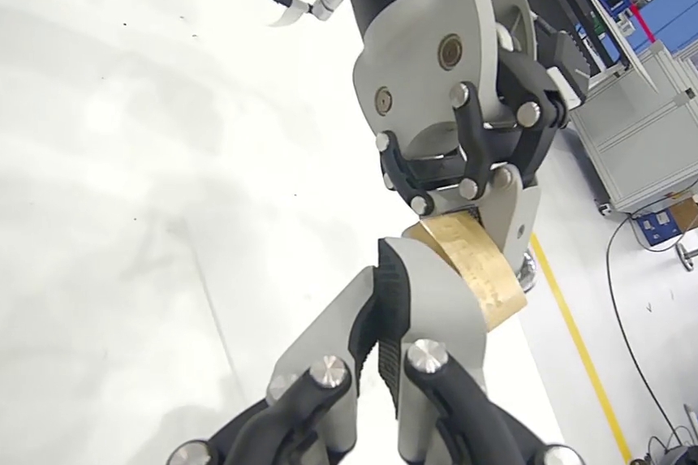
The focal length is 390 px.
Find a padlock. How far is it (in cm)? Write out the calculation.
Pixel: (478, 268)
Edges: (434, 217), (515, 313)
Apparent size = sqrt((515 - 434)^2 + (313 - 217)^2) = 126 px
True size ≈ 5.1 cm
Depth = focal length * true size / apparent size = 390 * 5.1 / 126 = 15.8 cm
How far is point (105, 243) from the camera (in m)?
0.268
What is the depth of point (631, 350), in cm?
239.2
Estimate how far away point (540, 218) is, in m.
2.352
